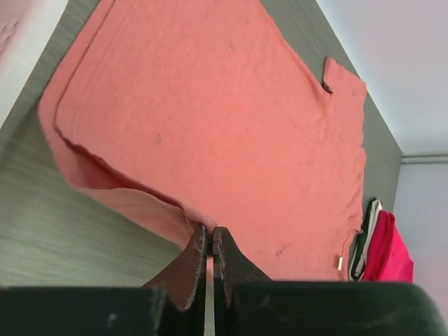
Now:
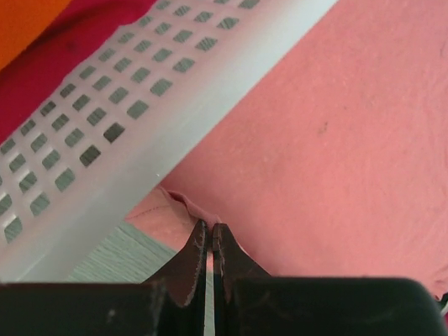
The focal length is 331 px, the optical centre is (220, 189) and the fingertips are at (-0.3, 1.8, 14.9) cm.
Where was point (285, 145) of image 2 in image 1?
[132, 164]
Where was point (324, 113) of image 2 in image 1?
[152, 128]
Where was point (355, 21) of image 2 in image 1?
[140, 55]
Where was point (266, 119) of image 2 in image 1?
[103, 151]
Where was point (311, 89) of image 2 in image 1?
[129, 115]
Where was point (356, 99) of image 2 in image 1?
[176, 107]
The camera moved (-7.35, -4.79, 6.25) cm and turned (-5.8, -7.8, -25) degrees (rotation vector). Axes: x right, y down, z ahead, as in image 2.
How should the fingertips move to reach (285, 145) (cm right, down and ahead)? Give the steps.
In image 1: (132, 164)
Lens distortion: small
Without the rotation = (132, 164) rotated by (5.8, 7.8, 25) degrees = (202, 107)
Shift in x = 202 - 285 = -83 px
Pixels from centre = 202 - 220 = -18 px
Depth = (focal length * move right - pixels from centre * move ahead) / shift = (331 * (-7.35) - (-18) * 6.25) / (-83) = (-2432.85 - (-112.5)) / (-83) = -2320.35 / (-83) = 28.0 cm
Right of the camera = (x - centre x) * depth / focal length = (285 - 220) * 28.0 / 331 = 5.5 cm
Down from the camera = (y - centre y) * depth / focal length = (145 - 189) * 28.0 / 331 = -3.7 cm
Offset = (right, down, depth) - fingertips = (5.5, -3.7, 28.0) - (-0.3, 1.8, 14.9) = (5.8, -5.5, 13.1) cm
Is that point where the fingertips would close? no
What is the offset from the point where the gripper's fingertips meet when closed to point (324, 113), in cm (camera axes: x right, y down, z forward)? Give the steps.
In image 1: (152, 128)
Lens distortion: small
Without the rotation = (152, 128) rotated by (5.8, 7.8, 25) degrees = (235, 81)
Shift in x = 235 - 324 = -89 px
Pixels from centre = 235 - 220 = 15 px
Depth = (focal length * move right - pixels from centre * move ahead) / shift = (331 * (-7.35) - 15 * 6.25) / (-89) = (-2432.85 - 93.75) / (-89) = -2526.6 / (-89) = 28.4 cm
Right of the camera = (x - centre x) * depth / focal length = (324 - 220) * 28.4 / 331 = 8.9 cm
Down from the camera = (y - centre y) * depth / focal length = (113 - 189) * 28.4 / 331 = -6.5 cm
Offset = (right, down, depth) - fingertips = (8.9, -6.5, 28.4) - (-0.3, 1.8, 14.9) = (9.2, -8.3, 13.5) cm
Is that point where the fingertips would close? no
